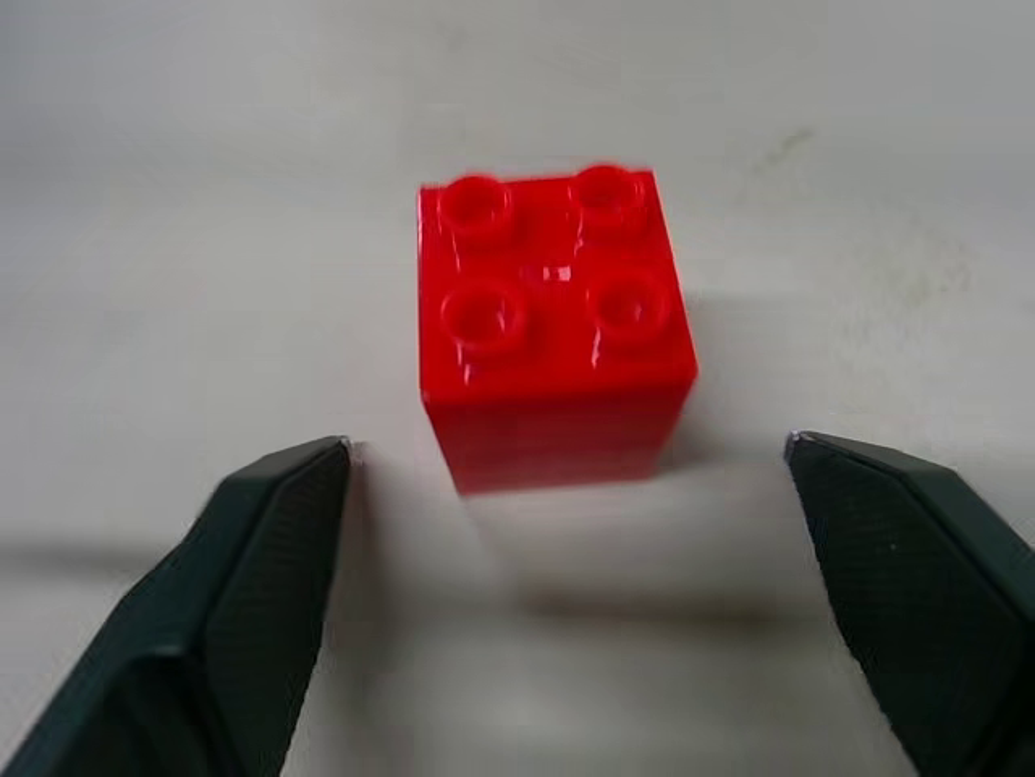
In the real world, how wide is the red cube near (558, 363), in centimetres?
3.2 cm
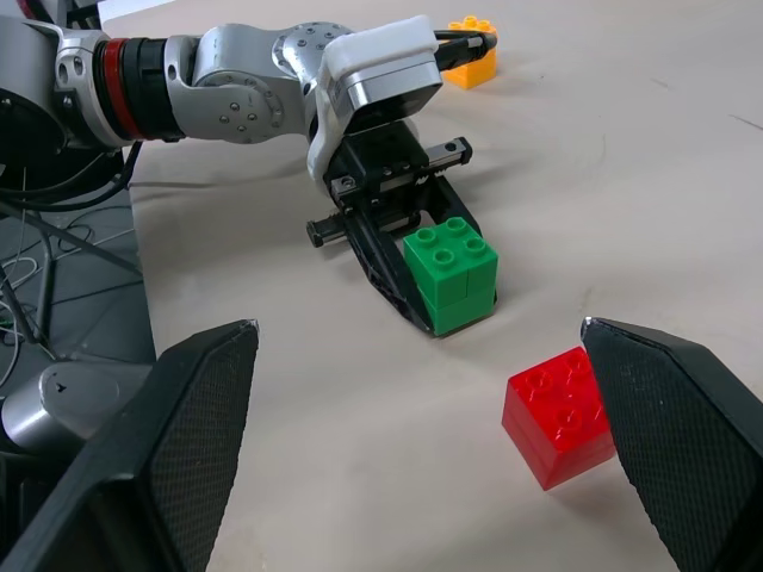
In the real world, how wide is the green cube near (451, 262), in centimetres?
3.5 cm
